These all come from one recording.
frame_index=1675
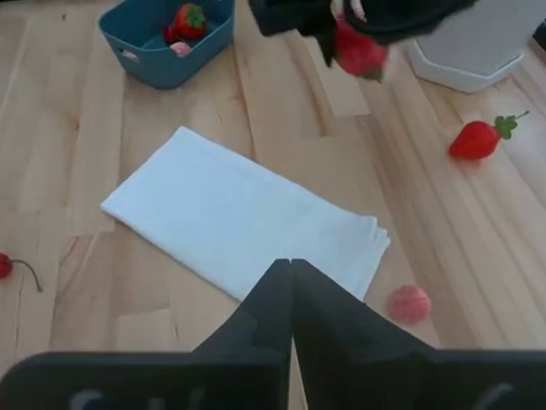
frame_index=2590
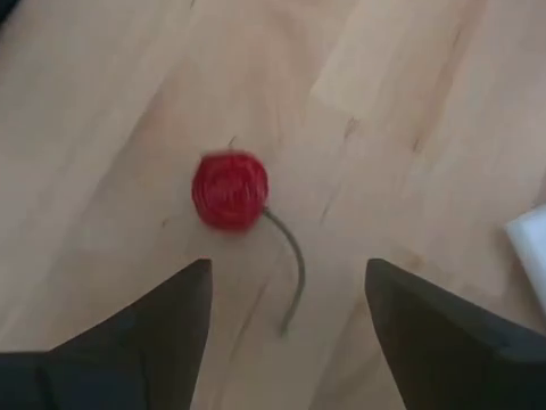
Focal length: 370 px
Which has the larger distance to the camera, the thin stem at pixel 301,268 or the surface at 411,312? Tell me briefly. The thin stem at pixel 301,268, by depth.
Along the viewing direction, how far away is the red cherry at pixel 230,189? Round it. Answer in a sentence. The depth is 0.11 m.
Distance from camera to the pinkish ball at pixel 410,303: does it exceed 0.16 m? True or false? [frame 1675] True.
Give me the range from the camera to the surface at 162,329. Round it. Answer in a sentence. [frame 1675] That's 0.28 m.
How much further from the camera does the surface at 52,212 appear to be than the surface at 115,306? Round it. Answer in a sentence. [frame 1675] The gap is 0.05 m.
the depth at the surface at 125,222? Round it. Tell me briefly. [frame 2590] 0.12 m.
